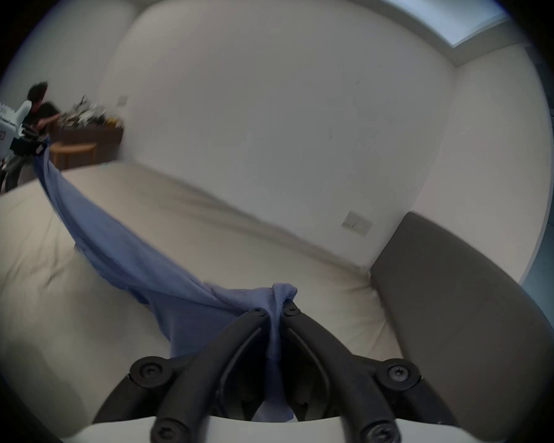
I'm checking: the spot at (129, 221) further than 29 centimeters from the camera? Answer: yes
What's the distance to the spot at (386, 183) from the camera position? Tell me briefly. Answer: Maybe 89.5 centimeters.
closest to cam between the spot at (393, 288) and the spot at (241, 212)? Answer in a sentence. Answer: It looks like the spot at (393, 288) is nearer.
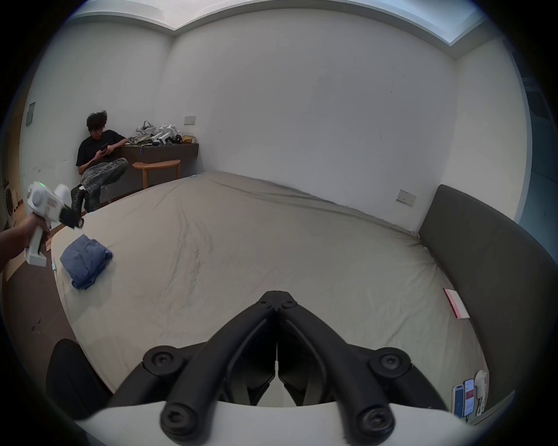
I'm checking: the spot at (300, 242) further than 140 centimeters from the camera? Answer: no
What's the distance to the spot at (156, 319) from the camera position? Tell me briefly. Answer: Maybe 26.9 centimeters.
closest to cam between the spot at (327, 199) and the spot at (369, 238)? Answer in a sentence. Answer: It looks like the spot at (369, 238) is nearer.
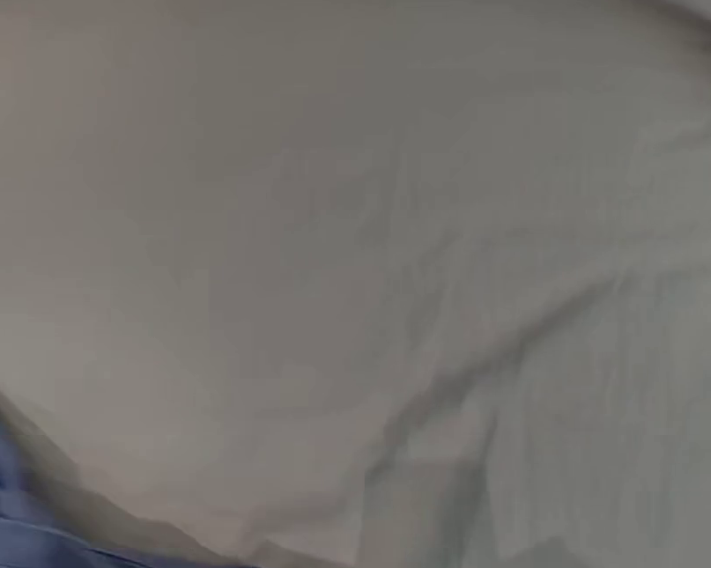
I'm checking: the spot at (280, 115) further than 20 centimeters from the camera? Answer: yes
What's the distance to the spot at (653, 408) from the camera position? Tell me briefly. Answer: Maybe 22.1 centimeters.
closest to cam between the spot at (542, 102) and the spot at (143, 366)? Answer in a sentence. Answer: It looks like the spot at (143, 366) is nearer.
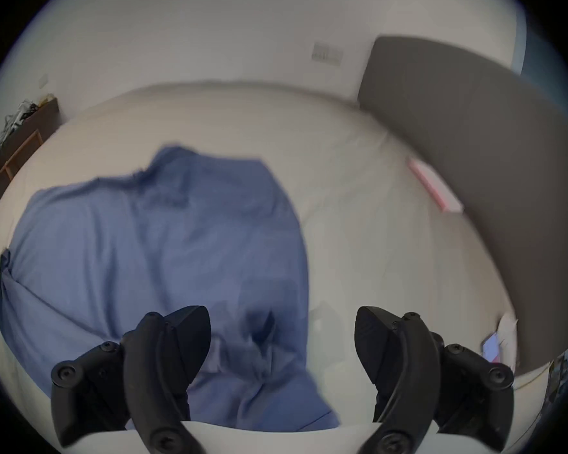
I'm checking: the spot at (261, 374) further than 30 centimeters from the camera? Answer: no
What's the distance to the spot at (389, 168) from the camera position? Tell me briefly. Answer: Maybe 39.5 centimeters.
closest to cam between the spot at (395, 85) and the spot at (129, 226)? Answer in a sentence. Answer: It looks like the spot at (129, 226) is nearer.
